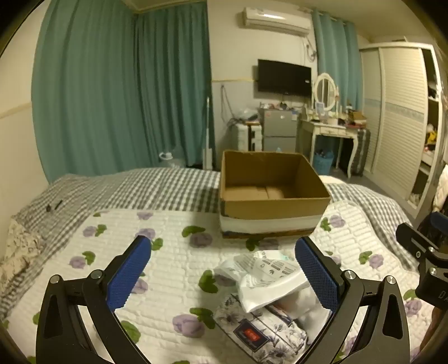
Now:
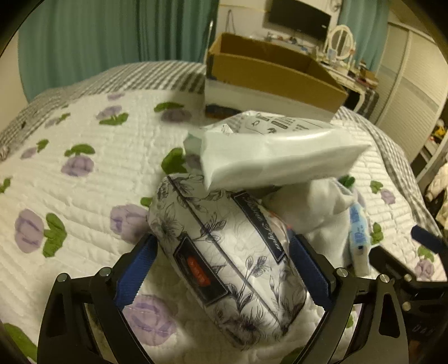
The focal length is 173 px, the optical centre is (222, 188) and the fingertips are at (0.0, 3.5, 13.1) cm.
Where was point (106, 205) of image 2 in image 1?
[167, 315]
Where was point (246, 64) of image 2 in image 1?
[250, 205]
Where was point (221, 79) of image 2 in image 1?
[232, 216]
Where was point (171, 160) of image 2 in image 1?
[205, 281]
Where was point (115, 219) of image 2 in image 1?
[176, 324]
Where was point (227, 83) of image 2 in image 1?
[237, 218]
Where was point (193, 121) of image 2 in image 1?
[214, 244]
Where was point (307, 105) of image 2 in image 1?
[301, 217]
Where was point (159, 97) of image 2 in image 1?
[182, 219]
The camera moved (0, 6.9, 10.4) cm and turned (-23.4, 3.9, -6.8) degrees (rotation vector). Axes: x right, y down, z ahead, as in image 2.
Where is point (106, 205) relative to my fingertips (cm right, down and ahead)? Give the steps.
Match in image 1: (167, 315)
Lens distortion: noticeable, but triangulation still works here
With the camera's turn undone = (167, 315) rotated by (23.4, -3.9, 6.8) degrees = (155, 223)
Disparity in x = 155 - 106 = 49 px
Pixels from centre = 155 - 222 = -67 px
Depth = (focal length × move right - pixels from centre × move ahead) / disparity = (173 × 0 - (-67) × 10.4) / 49 = (0 - (-696.8)) / 49 = 696.8 / 49 = 14.2 cm
Right of the camera ≈ -11.5 cm
Down from the camera ≈ 1.7 cm
From the fingertips = (right, down, depth) - fingertips = (-11.5, 1.7, 14.2) - (0.0, 3.5, 13.1) = (-11.5, -1.8, 1.1) cm
Would closing now pinch that exact spot? no
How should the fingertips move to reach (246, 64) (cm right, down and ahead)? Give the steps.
Match in image 1: (250, 205)
Lens distortion: too large to triangulate
Depth by eye ≈ 17.4 cm
Right of the camera ≈ 3.0 cm
Down from the camera ≈ -15.5 cm
From the fingertips = (right, down, depth) - fingertips = (3.0, -15.5, 17.4) - (0.0, 3.5, 13.1) = (3.0, -19.0, 4.3) cm
Would closing now pinch that exact spot? no
